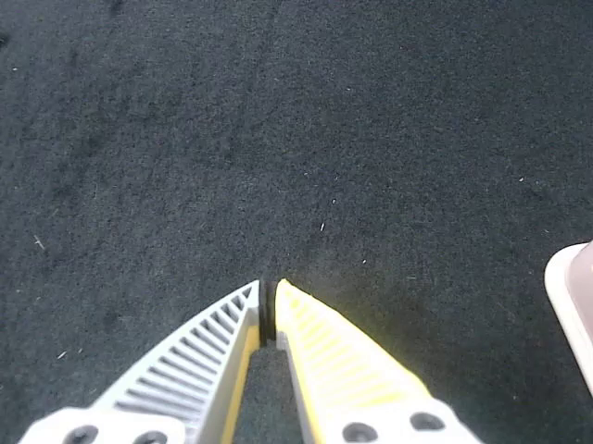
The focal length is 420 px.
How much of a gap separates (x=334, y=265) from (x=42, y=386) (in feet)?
0.409

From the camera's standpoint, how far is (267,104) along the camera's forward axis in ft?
0.709

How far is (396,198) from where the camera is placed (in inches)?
7.50

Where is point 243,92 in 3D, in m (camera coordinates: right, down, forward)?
(-0.022, -0.065, 0.219)

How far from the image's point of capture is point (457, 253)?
179 millimetres

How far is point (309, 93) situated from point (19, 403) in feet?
0.611

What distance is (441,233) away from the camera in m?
0.183

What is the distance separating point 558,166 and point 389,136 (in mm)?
77

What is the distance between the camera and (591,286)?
157mm

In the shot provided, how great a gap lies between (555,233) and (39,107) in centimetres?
25.5

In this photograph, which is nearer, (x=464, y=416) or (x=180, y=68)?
(x=464, y=416)

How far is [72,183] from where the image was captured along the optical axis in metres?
0.197

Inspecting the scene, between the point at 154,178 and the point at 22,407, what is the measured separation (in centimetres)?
10.6

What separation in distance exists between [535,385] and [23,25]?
0.313 meters

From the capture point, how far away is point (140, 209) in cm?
19.3

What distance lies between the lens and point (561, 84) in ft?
0.697

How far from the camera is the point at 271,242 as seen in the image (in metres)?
0.184

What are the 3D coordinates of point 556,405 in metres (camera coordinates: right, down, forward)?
(0.098, 0.069, 0.153)

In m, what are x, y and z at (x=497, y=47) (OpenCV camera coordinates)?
(0.109, -0.087, 0.218)
